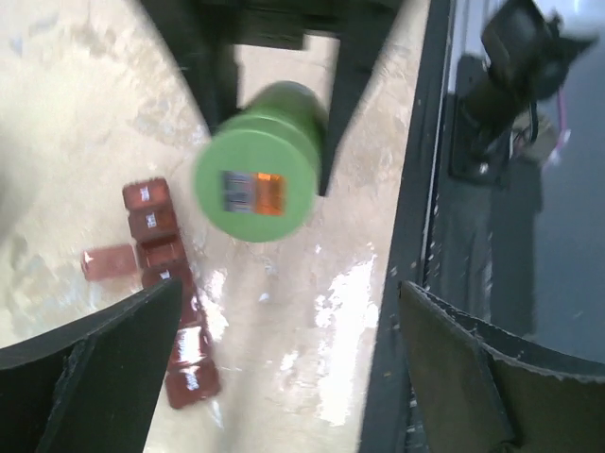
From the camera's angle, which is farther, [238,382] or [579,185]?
[579,185]

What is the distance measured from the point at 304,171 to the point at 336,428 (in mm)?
249

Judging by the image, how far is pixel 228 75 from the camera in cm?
18.8

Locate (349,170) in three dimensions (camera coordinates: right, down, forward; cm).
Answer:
(4.5, -6.5, 40.5)

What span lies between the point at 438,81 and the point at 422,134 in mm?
95

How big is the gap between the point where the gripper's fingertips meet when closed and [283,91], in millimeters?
111

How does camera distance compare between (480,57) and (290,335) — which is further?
(480,57)

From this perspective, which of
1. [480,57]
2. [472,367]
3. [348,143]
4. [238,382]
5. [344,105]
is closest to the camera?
[472,367]

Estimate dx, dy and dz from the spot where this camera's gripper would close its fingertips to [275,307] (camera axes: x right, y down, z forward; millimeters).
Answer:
(-22, 46, 187)

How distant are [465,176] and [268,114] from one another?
0.322 metres

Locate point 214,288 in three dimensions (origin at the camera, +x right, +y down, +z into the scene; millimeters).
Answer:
(-86, 53, 334)

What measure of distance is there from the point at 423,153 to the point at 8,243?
42.5 centimetres

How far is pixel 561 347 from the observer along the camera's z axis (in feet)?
1.149

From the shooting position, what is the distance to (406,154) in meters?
0.425

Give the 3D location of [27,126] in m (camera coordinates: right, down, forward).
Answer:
(-0.284, -0.104, 0.369)

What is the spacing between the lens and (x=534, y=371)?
6.4cm

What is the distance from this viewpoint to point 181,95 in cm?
41.0

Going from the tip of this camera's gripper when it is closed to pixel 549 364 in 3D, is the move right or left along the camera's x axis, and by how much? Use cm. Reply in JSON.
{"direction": "right", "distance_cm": 5.4}

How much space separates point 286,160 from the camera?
5.53 inches

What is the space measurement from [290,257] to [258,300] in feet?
0.169

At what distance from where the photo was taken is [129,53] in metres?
0.423

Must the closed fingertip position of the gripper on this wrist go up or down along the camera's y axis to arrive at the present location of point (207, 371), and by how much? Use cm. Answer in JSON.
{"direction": "down", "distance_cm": 8.6}

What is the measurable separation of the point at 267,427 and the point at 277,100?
0.253 meters

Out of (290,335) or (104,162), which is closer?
(290,335)

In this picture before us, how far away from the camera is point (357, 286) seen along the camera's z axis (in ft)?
1.162

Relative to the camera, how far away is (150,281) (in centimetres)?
30.5

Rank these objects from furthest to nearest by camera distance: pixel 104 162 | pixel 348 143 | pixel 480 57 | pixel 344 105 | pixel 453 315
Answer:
pixel 480 57, pixel 348 143, pixel 104 162, pixel 344 105, pixel 453 315
